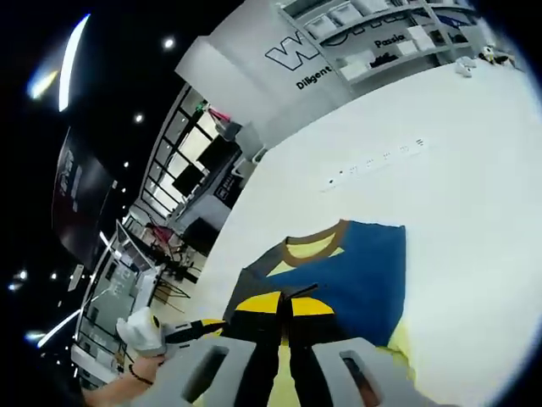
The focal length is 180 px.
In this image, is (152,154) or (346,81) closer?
(346,81)

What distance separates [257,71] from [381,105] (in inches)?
87.97

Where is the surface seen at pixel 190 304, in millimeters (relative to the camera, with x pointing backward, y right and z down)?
(-464, -296, 302)

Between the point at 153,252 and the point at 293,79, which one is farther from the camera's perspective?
the point at 293,79

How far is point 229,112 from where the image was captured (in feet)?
7.306

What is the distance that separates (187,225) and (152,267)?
7.256ft

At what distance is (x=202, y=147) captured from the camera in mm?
3518

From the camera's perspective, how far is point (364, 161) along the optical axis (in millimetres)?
363

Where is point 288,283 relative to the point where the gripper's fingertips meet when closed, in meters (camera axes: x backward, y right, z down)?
(-0.152, 0.000, 0.064)

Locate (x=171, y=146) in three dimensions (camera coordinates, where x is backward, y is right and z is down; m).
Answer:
(-3.584, -2.723, -1.610)

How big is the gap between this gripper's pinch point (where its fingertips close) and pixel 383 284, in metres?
0.122

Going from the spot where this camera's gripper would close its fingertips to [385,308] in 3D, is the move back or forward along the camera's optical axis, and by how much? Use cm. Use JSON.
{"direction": "forward", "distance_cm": 2.3}

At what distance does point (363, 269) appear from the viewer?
0.682 feet

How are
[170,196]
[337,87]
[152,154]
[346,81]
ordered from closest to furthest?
1. [346,81]
2. [337,87]
3. [152,154]
4. [170,196]

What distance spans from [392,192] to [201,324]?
1.368ft

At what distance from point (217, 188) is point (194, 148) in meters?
2.258

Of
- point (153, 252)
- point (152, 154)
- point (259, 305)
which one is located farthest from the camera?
point (152, 154)

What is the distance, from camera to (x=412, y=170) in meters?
0.251

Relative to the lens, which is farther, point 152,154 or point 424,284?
point 152,154

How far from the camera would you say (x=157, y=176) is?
4331 millimetres

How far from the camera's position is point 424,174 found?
22.5cm

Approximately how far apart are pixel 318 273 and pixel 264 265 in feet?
0.445

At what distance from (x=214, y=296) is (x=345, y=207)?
385 mm

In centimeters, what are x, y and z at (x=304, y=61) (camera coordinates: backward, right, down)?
(-173.9, 30.2, -199.7)

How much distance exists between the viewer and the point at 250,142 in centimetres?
211.5

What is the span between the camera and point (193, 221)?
237.4 cm

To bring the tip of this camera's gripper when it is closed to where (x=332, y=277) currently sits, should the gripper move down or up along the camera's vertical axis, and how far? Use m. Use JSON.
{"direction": "down", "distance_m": 0.038}
